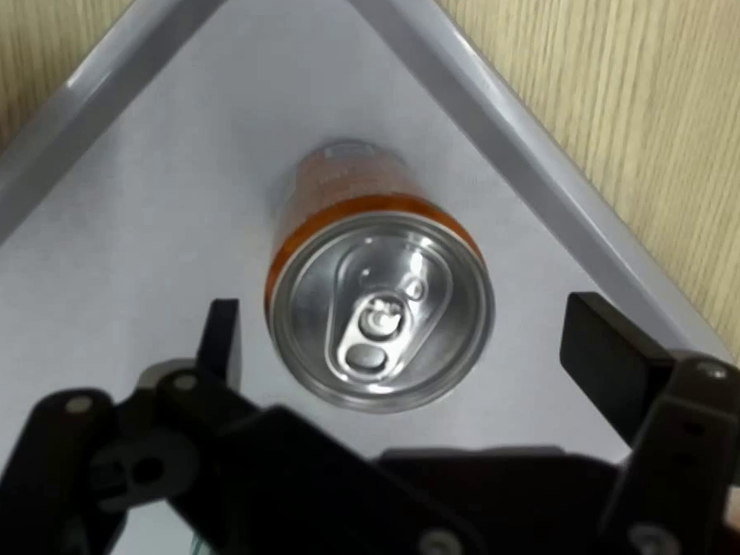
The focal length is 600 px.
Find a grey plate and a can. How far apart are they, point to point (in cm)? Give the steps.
Grey plate: pixel (263, 59), depth: about 22.5 cm
Can: pixel (377, 280), depth: about 14.0 cm
Gap in the image plane: about 8.4 cm
Depth gap = 22.5 - 14.0 = 8.5 cm
Straight-line distance = sqrt(gap in the image plane^2 + depth gap^2) = sqrt(8.4^2 + 8.5^2) = 12.0 cm
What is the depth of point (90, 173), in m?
0.238
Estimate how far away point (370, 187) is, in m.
0.151
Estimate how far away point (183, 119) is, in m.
0.232
